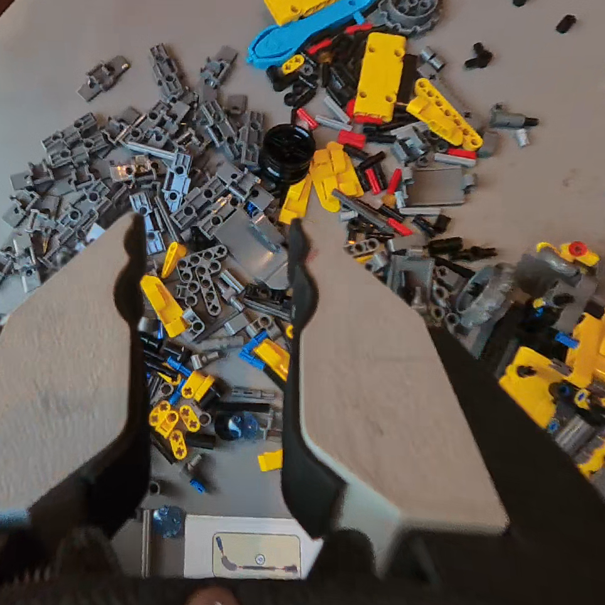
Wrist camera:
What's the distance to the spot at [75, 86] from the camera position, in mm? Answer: I'd say 309 millimeters.
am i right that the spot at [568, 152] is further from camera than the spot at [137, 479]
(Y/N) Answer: Y
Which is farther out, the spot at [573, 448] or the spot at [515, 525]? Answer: The spot at [573, 448] is further.
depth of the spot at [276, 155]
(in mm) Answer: I'd say 288 millimeters.
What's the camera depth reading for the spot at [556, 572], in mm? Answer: Depth: 65 millimeters.
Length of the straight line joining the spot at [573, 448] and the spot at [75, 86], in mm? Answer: Approximately 334 millimeters.
